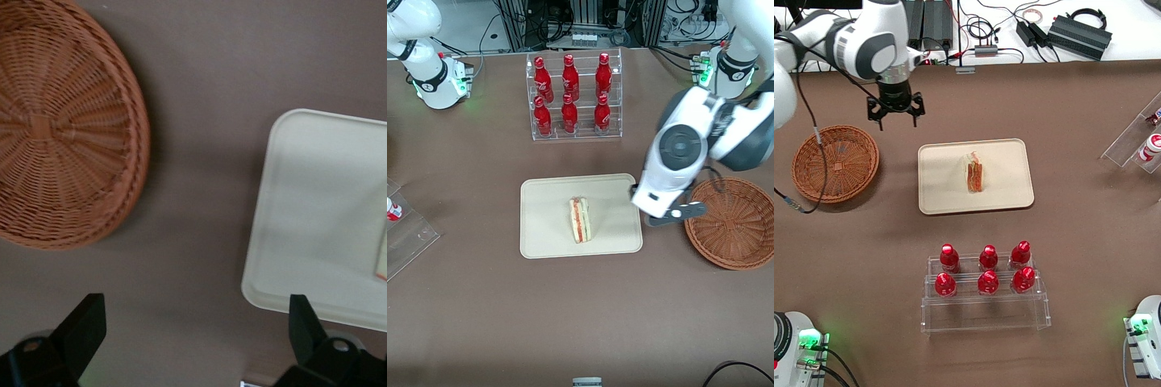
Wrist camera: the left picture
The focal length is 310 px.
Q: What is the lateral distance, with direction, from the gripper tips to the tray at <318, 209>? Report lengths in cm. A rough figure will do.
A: My estimate is 13 centimetres to the right.
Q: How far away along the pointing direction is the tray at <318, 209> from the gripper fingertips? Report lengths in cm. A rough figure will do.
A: Looks like 22 centimetres.
